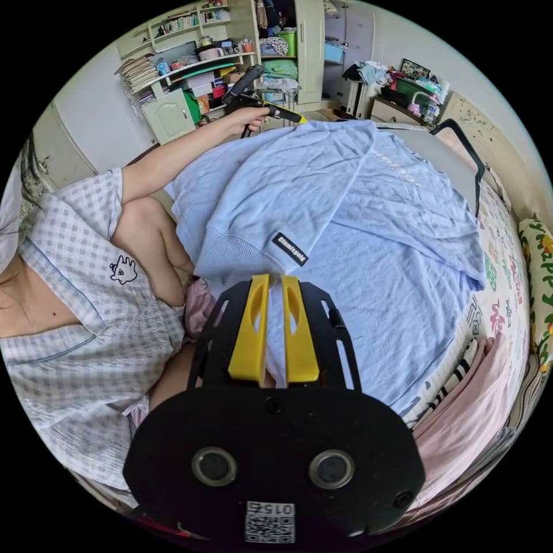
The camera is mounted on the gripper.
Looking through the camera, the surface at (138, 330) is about 26.0 cm away.
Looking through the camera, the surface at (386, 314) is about 18.3 cm away.
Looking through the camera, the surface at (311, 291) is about 10.1 cm away.
